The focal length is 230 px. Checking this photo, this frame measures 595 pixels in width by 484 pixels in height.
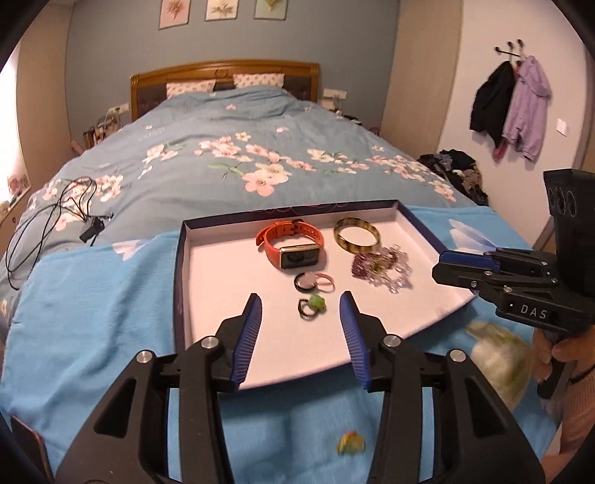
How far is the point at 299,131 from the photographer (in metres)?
1.012

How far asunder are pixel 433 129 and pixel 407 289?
2.071 m

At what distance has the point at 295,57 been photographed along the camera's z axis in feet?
5.483

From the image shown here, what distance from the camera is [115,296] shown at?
0.558 ft

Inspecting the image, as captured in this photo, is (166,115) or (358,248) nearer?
(358,248)

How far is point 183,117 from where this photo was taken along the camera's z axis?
1073 millimetres

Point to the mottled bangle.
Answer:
(356, 236)

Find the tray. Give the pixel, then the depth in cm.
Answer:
(222, 298), 20.1 cm

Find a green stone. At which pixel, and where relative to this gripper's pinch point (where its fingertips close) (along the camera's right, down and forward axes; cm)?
(311, 305), offset (1.0, 2.5, 7.1)

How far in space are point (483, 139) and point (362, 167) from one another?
1.344 meters

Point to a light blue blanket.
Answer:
[93,298]

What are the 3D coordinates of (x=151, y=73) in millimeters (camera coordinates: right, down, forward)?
(-1344, -1498, 1315)

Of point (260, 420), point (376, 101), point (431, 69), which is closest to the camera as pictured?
point (260, 420)

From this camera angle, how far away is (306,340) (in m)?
0.179

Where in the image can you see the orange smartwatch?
[292, 246]

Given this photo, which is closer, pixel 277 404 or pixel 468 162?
pixel 277 404

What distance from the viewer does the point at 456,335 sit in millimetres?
185

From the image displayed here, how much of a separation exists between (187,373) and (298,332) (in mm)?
137

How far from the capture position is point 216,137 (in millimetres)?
700

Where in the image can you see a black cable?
[55,208]

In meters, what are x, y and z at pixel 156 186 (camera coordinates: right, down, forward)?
(-0.319, -0.119, 0.428)

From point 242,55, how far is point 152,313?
2.256m

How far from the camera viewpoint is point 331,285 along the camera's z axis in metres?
0.227
